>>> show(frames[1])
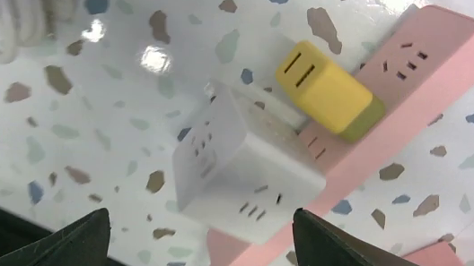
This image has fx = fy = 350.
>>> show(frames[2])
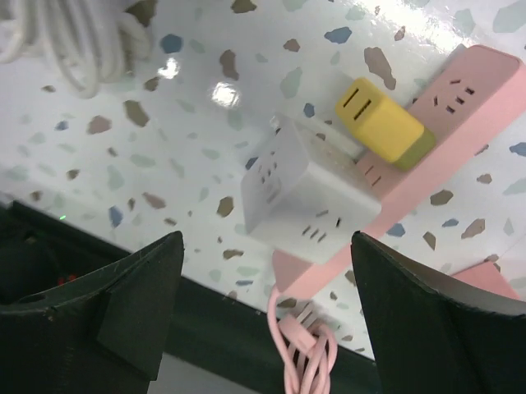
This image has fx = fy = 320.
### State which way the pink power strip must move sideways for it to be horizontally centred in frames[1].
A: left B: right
A

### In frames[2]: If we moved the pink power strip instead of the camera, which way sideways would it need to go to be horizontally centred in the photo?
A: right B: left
B

